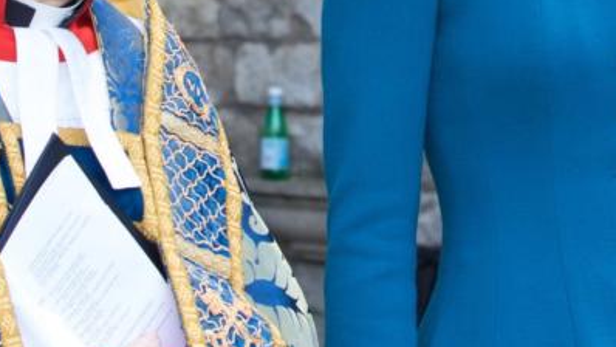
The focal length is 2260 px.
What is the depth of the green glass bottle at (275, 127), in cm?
635.9
